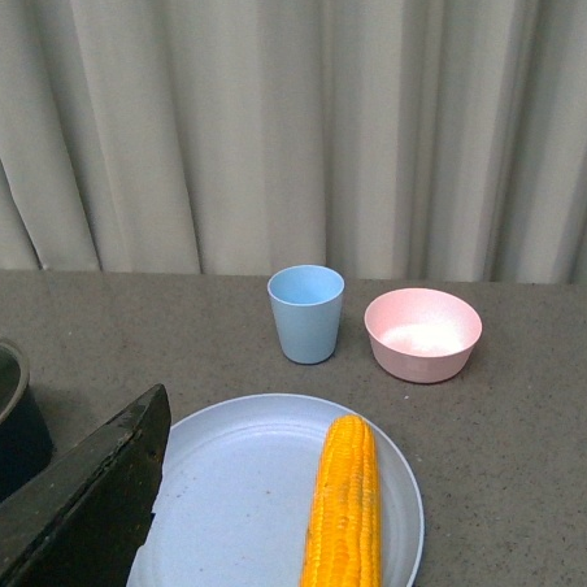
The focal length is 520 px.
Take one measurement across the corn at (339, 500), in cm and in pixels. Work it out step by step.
Actual size: about 4.6 cm
Edge pixels: (313, 500), (379, 500)
Size in the image = 379 - 313 = 66 px
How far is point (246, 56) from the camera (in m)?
0.56
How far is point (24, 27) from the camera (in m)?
0.57
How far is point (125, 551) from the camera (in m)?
0.08
